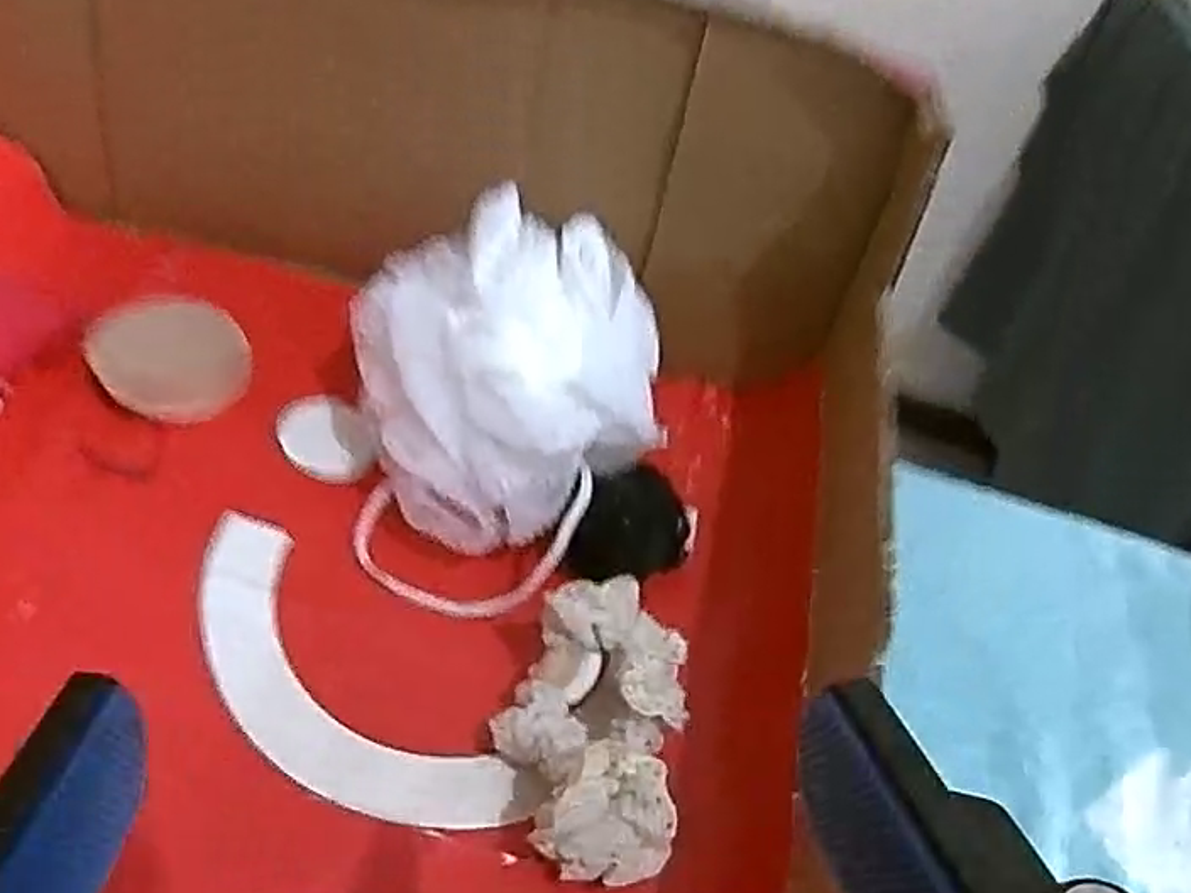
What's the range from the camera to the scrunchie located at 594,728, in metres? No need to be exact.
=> approx. 0.26 m
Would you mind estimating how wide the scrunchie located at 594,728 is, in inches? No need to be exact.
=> approx. 2 in
